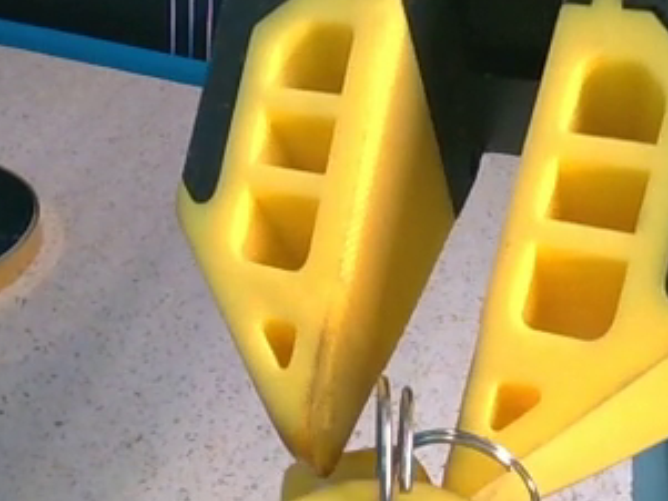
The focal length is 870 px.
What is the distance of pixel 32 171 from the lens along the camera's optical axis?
63.0 cm

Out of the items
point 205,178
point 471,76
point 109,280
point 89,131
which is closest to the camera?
point 205,178

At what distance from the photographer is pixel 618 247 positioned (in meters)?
0.096

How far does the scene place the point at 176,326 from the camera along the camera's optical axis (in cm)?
50.9

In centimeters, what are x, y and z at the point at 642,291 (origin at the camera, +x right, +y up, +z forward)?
(3.4, -0.5, 9.4)

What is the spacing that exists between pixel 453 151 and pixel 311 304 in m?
0.052

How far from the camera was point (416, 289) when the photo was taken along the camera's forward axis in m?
0.139

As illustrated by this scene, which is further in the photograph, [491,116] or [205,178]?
[491,116]

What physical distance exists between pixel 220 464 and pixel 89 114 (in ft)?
1.241

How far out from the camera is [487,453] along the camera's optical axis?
9.6 centimetres

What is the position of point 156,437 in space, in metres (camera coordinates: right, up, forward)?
(-0.089, -0.094, 0.442)

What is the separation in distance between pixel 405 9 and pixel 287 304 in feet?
0.142

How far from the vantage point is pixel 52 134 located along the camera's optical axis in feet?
2.222

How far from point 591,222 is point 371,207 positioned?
0.092 ft

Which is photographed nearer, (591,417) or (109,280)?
(591,417)

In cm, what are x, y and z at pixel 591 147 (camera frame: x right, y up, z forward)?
(3.0, 1.2, 9.9)

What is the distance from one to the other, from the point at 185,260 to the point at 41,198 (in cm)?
12.2

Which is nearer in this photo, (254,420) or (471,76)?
(471,76)

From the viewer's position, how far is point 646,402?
97 mm

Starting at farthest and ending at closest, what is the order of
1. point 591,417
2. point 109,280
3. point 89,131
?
point 89,131 → point 109,280 → point 591,417

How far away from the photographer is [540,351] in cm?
9.7

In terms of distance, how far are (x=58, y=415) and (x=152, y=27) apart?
0.489 meters

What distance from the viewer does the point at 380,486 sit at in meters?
0.088
